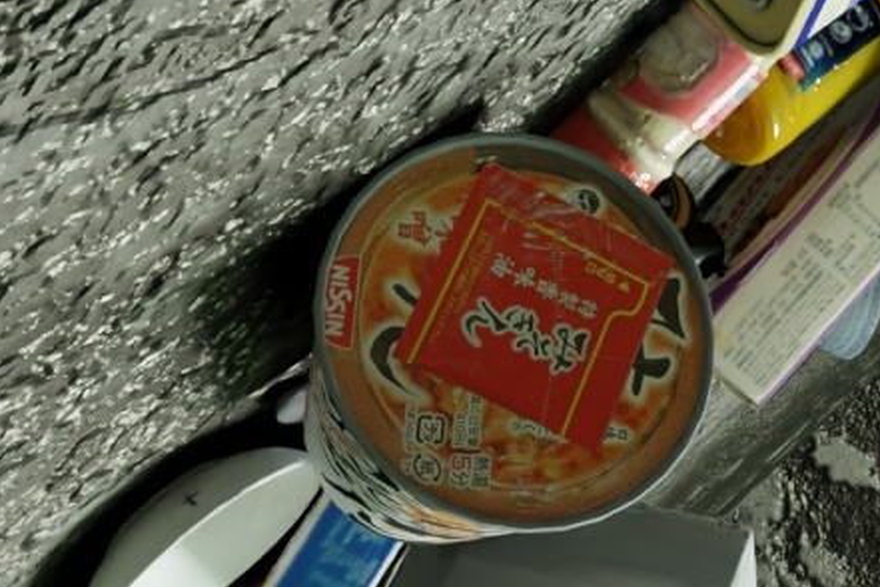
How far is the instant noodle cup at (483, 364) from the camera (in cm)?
59.4
